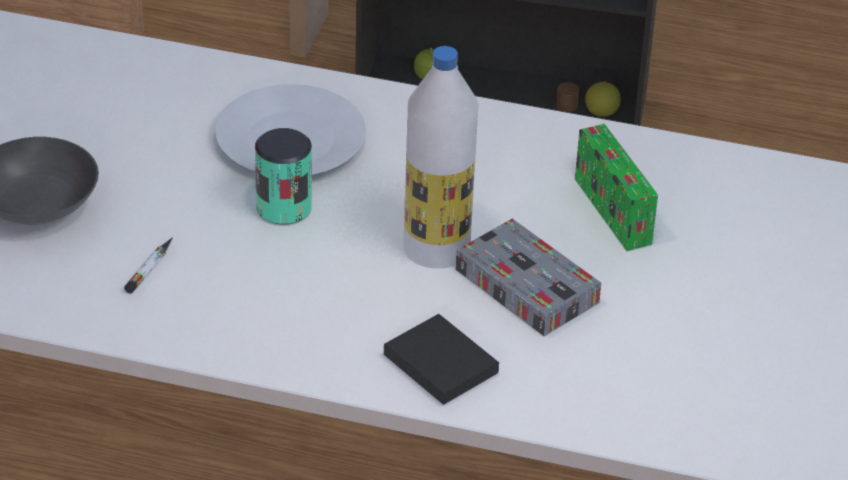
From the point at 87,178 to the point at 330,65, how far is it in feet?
4.63

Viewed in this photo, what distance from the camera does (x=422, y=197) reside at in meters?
2.92

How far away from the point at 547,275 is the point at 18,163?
2.407 feet

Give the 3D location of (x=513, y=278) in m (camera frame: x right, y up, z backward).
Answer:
(0.113, -0.049, -2.930)

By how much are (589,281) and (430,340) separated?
0.736 feet

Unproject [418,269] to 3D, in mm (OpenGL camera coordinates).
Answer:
(-7, -38, -2993)

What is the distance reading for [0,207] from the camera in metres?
3.05

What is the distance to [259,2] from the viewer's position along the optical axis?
15.048ft

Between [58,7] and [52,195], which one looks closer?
[52,195]

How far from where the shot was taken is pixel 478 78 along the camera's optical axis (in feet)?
14.43

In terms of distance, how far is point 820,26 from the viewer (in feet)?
15.03

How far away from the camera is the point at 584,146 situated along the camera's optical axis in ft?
10.12

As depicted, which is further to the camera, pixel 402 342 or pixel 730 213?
pixel 730 213

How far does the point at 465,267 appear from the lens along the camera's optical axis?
9.753ft

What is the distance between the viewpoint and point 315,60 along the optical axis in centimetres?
444.5

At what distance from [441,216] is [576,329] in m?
0.22

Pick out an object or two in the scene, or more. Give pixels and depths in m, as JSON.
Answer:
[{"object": "plate", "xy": [297, 111], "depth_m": 3.233}]
